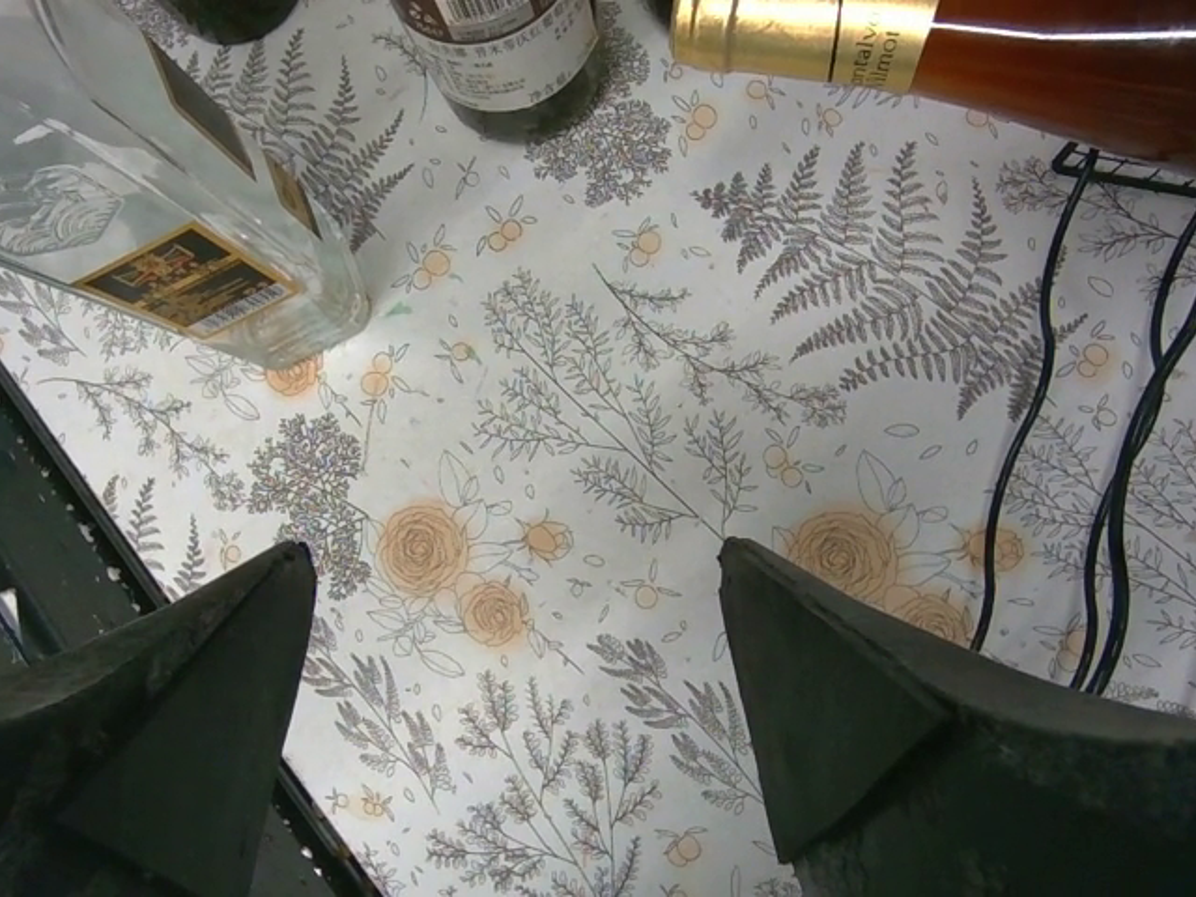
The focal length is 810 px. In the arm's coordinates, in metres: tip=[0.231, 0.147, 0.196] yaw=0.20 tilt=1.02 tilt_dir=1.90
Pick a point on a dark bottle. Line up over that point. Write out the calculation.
Dark bottle: at (509, 56)
Going straight down, the gripper lands at: (615, 560)
Gap right in the picture ≈ -0.027 m
Gap up in the picture ≈ 0.180 m
Picture right, in the arm's axes = (cos(yaw), sin(yaw)) = (cos(0.20), sin(0.20)) = (0.980, 0.199)
Picture up, in the arm's axes = (-sin(yaw), cos(yaw)) = (-0.199, 0.980)
Move = gap right × picture right + gap up × picture up = -0.027 × (0.980, 0.199) + 0.180 × (-0.199, 0.980) = (-0.062, 0.171) m
Goal = tip + move = (0.231, 0.147) + (-0.062, 0.171) = (0.169, 0.318) m
Length of the move = √((-0.062)² + 0.171²) = 0.182 m
Lined up to begin with (within 0.02 m)? 0.182 ≥ 0.02, so no
